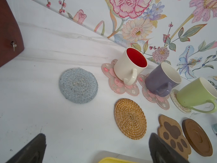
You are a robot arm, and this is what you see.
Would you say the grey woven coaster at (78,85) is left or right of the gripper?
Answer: left
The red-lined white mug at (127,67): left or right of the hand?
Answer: right
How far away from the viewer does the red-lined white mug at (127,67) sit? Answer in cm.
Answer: 32.8
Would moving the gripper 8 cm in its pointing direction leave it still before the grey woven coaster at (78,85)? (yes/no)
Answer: yes
